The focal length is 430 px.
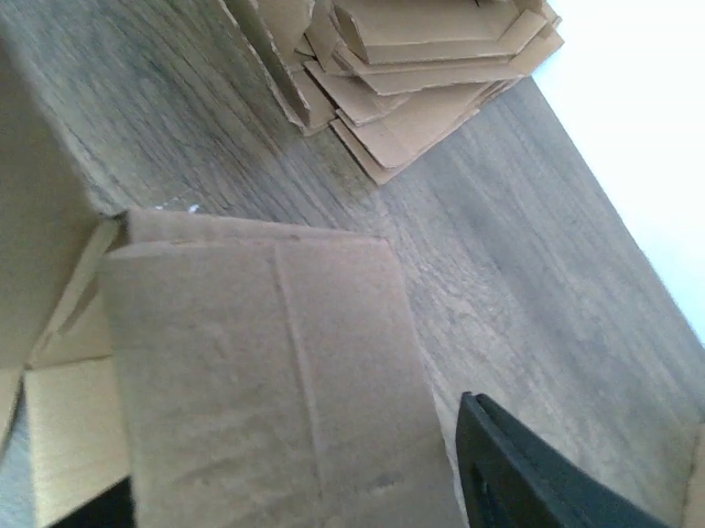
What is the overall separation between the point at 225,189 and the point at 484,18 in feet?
1.11

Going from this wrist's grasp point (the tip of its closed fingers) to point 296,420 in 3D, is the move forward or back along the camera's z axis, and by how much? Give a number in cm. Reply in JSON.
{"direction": "back", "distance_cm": 3.0}

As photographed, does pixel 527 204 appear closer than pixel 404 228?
No

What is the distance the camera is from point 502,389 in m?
0.34

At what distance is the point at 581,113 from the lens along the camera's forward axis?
1.727ft

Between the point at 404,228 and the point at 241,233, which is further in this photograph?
the point at 404,228

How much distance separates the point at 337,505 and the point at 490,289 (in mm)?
328

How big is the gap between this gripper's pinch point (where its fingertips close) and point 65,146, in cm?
21.9

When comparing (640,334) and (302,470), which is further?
(640,334)

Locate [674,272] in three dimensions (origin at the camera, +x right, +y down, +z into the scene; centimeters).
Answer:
(42.8, 1.1, 56.0)

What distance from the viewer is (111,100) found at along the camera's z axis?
9.54 inches

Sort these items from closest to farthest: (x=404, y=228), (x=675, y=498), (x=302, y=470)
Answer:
(x=302, y=470) → (x=404, y=228) → (x=675, y=498)

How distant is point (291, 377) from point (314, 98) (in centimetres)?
27.9

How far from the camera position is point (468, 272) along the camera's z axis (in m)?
0.36

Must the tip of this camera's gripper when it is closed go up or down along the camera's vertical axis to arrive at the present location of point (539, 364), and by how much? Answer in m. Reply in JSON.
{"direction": "down", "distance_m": 0.054}

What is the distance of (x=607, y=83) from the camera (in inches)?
19.32

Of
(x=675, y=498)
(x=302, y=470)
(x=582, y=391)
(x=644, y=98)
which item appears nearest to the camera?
(x=302, y=470)

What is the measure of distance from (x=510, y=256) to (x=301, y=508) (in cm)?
37.0

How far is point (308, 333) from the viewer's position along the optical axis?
0.07 meters

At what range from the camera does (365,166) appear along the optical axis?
0.989 feet

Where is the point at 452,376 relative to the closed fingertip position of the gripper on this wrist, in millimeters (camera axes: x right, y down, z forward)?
(74, 50, 225)

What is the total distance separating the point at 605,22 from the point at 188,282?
56.6 cm

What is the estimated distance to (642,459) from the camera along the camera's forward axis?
42.1 cm

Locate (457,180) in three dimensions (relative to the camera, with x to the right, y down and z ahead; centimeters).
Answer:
(9.6, -7.4, 38.3)

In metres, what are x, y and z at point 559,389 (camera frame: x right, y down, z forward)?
(0.186, 0.113, 0.381)

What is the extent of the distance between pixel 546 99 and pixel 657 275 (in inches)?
10.43

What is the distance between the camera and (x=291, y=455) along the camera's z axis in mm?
62
